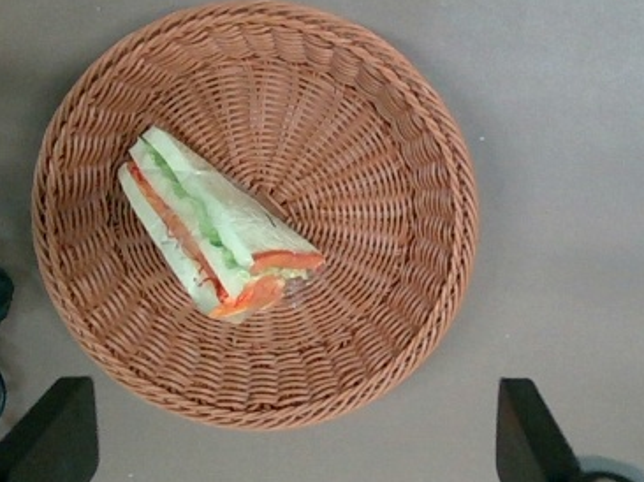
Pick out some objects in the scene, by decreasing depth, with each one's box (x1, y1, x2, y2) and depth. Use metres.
1. wicker basket: [33, 2, 477, 429]; 0.474 m
2. wrapped sandwich: [118, 128, 324, 322]; 0.388 m

